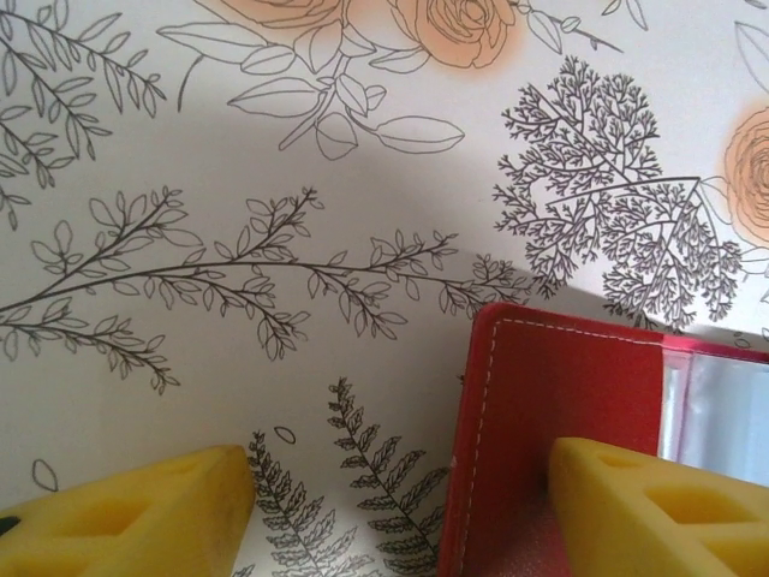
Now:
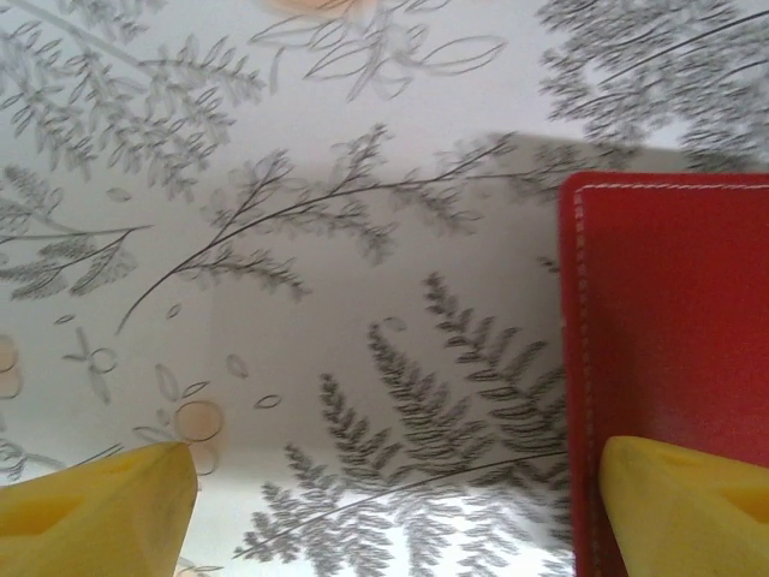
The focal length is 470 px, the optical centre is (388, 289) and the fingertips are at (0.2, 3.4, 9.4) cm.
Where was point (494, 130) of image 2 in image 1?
[438, 227]
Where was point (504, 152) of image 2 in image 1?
[443, 253]
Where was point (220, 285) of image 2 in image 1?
[43, 356]
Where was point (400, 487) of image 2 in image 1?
out of view
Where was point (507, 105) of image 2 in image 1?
[455, 203]
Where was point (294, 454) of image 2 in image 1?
out of view
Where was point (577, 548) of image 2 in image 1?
out of view
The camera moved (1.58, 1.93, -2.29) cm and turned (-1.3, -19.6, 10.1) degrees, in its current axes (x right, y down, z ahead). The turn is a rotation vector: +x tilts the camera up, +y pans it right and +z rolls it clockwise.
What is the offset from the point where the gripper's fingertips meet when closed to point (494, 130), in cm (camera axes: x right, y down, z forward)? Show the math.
Same point in image 1: (438, 227)
Lens distortion: small
With the camera's turn undone = (438, 227) rotated by (1.3, 19.6, -10.1) degrees = (599, 186)
Disparity in x = 599 - 494 = 105 px
Pixels from centre = 599 - 388 = 211 px
Depth = (focal length * move right - pixels from centre * move ahead) / disparity = (470 * 1.58 - 211 * (-2.29)) / 105 = (742.6 - (-483.19)) / 105 = 1225.79 / 105 = 11.7 cm
Right of the camera = (x - centre x) * depth / focal length = (494 - 388) * 11.7 / 470 = 2.6 cm
Down from the camera = (y - centre y) * depth / focal length = (130 - 289) * 11.7 / 470 = -4.0 cm
From the fingertips = (right, down, depth) - fingertips = (2.6, -4.0, 11.7) - (0.2, 3.4, 9.4) = (2.4, -7.4, 2.3) cm
Between the fingers? no
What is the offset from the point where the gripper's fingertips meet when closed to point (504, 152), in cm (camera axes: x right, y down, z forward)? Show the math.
Same point in image 1: (443, 253)
Lens distortion: small
With the camera's turn undone = (443, 253) rotated by (1.3, 19.6, -10.1) degrees = (610, 213)
Disparity in x = 610 - 504 = 106 px
Pixels from centre = 610 - 388 = 222 px
Depth = (focal length * move right - pixels from centre * move ahead) / disparity = (470 * 1.58 - 222 * (-2.29)) / 106 = (742.6 - (-508.38)) / 106 = 1250.98 / 106 = 11.8 cm
Right of the camera = (x - centre x) * depth / focal length = (504 - 388) * 11.8 / 470 = 2.9 cm
Down from the camera = (y - centre y) * depth / focal length = (152 - 289) * 11.8 / 470 = -3.4 cm
From the fingertips = (right, down, depth) - fingertips = (2.9, -3.4, 11.8) - (0.2, 3.4, 9.4) = (2.7, -6.8, 2.4) cm
Between the fingers? no
